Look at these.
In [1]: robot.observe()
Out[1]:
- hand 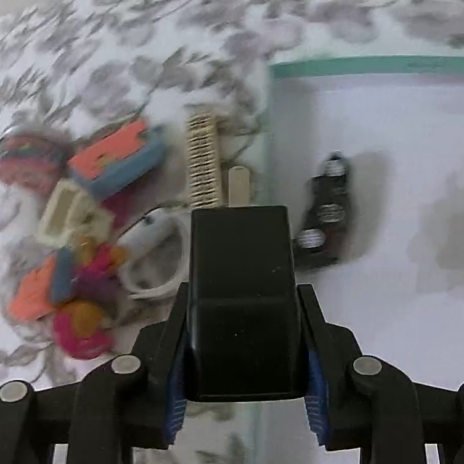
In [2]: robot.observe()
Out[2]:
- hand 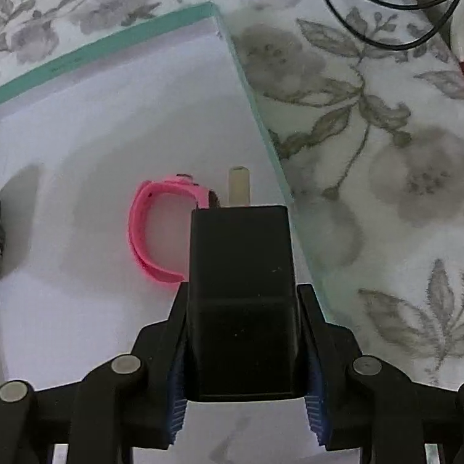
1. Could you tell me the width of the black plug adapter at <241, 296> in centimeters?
From the image, the width of the black plug adapter at <241, 296> is estimated at 2.8 cm.
